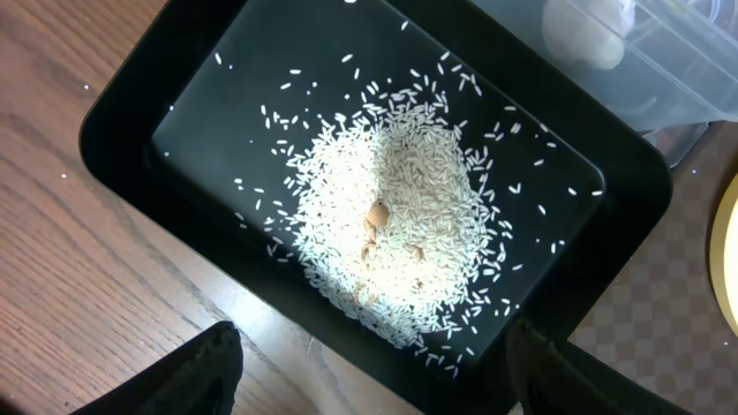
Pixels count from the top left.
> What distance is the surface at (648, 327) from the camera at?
24.0 centimeters.
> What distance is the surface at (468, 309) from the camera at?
23.7 centimeters.
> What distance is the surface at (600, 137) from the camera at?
21.1 centimeters.
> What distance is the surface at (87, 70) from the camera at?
22.6 centimeters.
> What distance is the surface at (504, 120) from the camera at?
22.9 centimeters.
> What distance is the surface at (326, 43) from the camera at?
22.5 centimeters.
